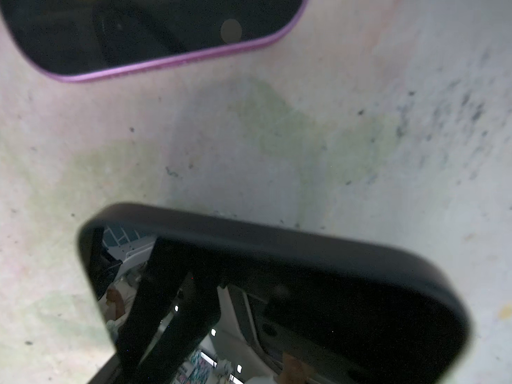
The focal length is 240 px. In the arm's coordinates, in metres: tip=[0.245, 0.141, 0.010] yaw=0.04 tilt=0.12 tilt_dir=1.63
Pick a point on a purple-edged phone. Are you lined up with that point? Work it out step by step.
Purple-edged phone: at (86, 33)
Where the gripper would land: (227, 336)
Offset right in the image ≈ -0.033 m
Offset up in the image ≈ 0.096 m
Image right, in the arm's axes = (cos(yaw), sin(yaw)) = (cos(0.04), sin(0.04)) = (0.999, 0.040)
Image up, in the arm's axes = (-sin(yaw), cos(yaw)) = (-0.040, 0.999)
Move = offset right × image right + offset up × image up = -0.033 × (0.999, 0.040) + 0.096 × (-0.040, 0.999) = (-0.037, 0.095) m
Target = tip + move = (0.245, 0.141) + (-0.037, 0.095) = (0.208, 0.236) m
Distance to move = √((-0.037)² + 0.095²) = 0.102 m
Lined up (within 0.02 m)? 0.102 ≥ 0.02, so no
